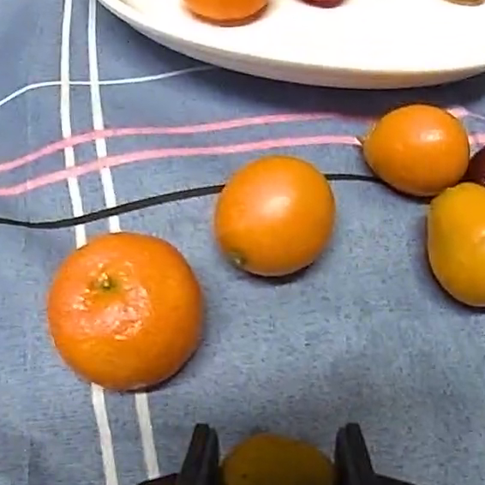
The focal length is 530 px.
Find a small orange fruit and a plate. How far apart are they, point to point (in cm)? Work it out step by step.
Small orange fruit: at (124, 303), depth ~ 13.5 cm
Plate: at (395, 36), depth ~ 23.3 cm
Difference in the image plane ~ 16.6 cm
Depth difference = 23.3 - 13.5 = 9.8 cm
Distance = sqrt(difference in the image plane**2 + depth difference**2) = sqrt(16.6**2 + 9.8**2) = 19.3 cm
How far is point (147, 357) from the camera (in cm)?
13.9
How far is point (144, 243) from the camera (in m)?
0.146
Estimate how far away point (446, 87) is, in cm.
22.0
